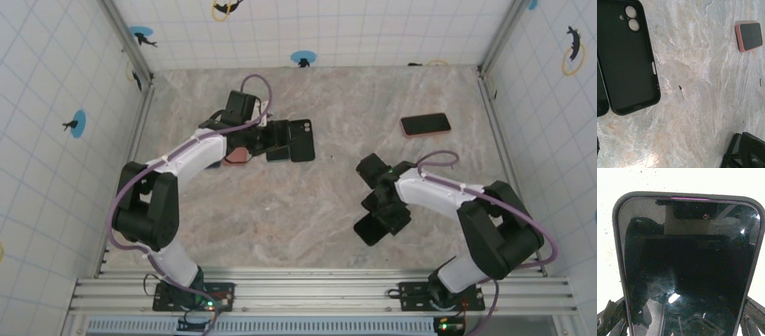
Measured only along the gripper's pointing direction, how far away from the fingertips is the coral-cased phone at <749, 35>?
Approximately 36.1 cm.
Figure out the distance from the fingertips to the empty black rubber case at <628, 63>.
Approximately 13.5 cm.
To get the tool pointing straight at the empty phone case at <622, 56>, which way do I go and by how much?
Left by 6.1 cm, up by 2.4 cm.
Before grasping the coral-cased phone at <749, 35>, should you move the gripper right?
Yes.
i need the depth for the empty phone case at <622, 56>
Approximately 19.4 cm.
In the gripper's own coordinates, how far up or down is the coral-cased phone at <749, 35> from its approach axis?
Up by 2.2 cm.
